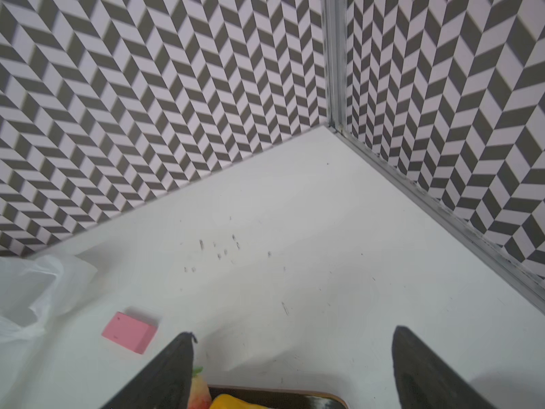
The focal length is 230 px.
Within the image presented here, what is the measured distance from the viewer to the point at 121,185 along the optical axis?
0.450 meters

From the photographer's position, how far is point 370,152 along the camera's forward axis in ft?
1.507

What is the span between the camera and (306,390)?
0.215 meters

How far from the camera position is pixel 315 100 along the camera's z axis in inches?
19.76

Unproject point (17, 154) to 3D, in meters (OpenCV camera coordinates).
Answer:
(-0.408, -0.074, 0.366)

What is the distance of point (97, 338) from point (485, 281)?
47.3 centimetres

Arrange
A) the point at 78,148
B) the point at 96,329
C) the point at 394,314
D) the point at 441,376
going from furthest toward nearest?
the point at 78,148 → the point at 96,329 → the point at 394,314 → the point at 441,376

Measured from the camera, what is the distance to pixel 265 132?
0.501 meters

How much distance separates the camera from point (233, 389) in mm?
224

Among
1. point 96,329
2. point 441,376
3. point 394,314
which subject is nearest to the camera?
point 441,376

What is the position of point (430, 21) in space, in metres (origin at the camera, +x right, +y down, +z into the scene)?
(0.186, -0.203, 0.274)

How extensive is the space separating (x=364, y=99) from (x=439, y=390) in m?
0.457

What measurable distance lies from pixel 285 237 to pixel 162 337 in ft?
0.653

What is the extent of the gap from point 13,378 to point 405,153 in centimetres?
63.3

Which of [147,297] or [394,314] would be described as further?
[147,297]

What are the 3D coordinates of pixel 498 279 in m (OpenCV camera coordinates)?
(0.245, 0.077, 0.248)

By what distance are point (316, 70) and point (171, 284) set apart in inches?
17.78

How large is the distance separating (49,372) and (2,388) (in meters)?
0.062

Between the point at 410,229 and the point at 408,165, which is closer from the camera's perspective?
the point at 410,229

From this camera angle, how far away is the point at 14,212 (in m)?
0.409

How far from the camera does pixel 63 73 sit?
1.087 ft

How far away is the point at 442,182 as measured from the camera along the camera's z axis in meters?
0.344

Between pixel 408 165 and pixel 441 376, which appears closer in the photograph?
pixel 441 376
